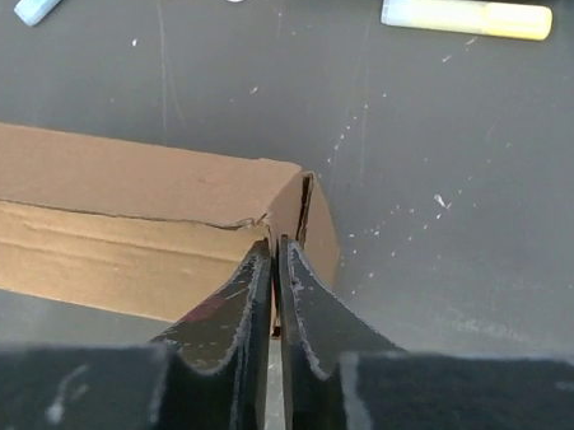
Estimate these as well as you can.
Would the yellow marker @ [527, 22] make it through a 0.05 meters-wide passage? yes
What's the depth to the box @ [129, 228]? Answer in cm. The depth is 16.5 centimeters.
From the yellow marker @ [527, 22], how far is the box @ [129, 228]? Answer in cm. About 31.0 centimeters apart.
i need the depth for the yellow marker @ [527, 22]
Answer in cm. The yellow marker @ [527, 22] sits about 34.4 centimeters away.
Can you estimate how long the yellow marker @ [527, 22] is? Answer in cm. I make the yellow marker @ [527, 22] about 11.6 centimeters.
